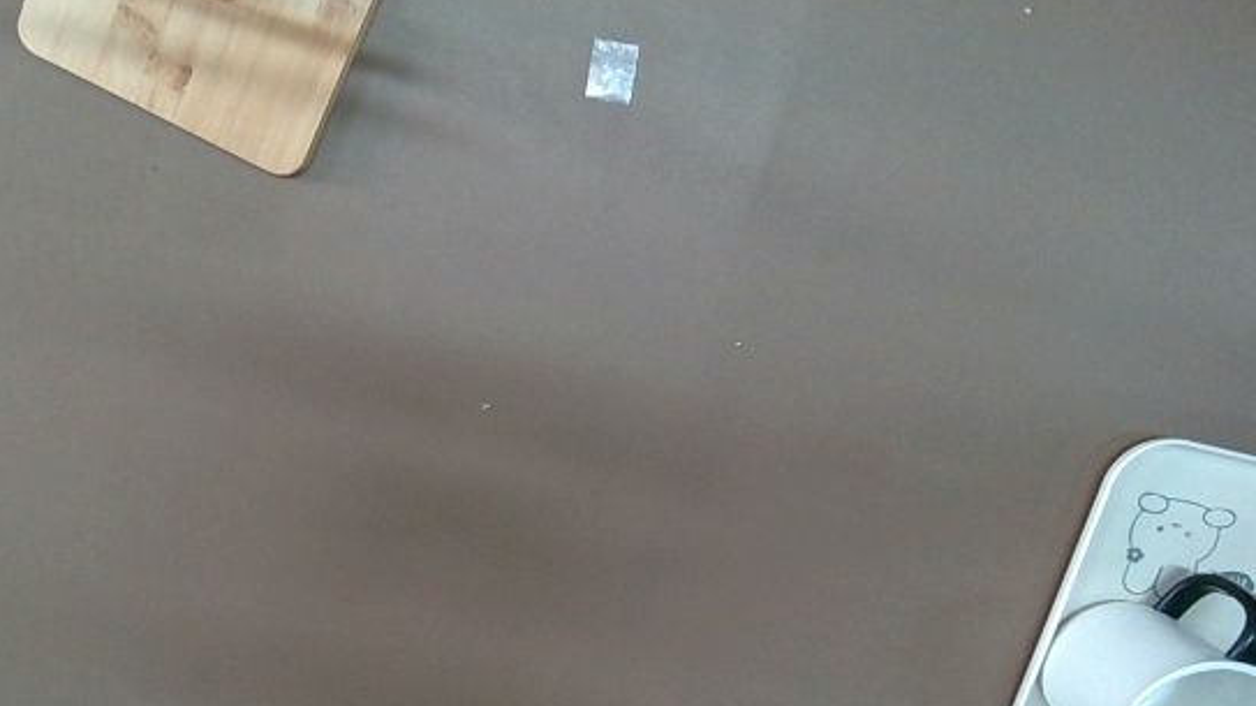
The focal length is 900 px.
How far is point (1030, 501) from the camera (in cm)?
51.9
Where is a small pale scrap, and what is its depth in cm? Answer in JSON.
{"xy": [616, 59], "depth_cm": 46.4}
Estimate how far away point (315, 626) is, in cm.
54.3
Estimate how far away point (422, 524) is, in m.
0.527
